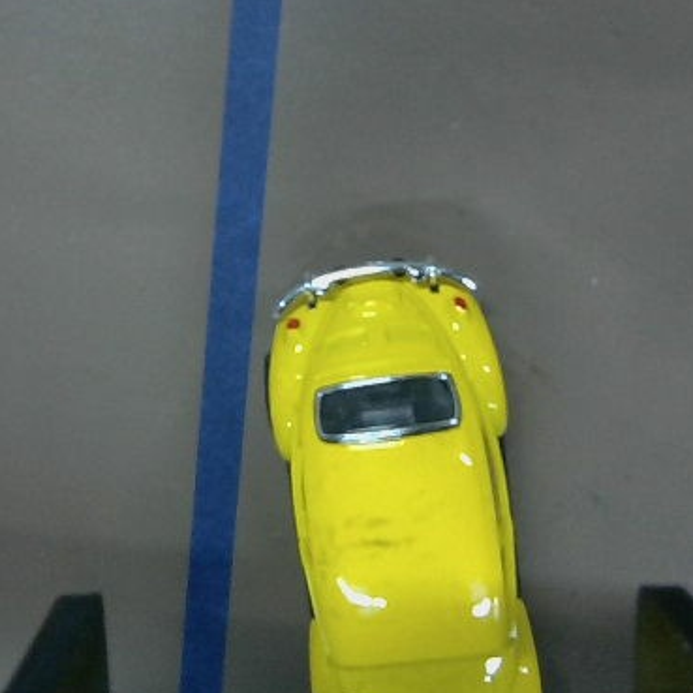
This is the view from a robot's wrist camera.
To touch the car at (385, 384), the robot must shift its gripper 4 mm right, 42 mm up and 8 mm forward.
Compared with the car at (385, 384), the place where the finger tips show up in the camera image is lower.
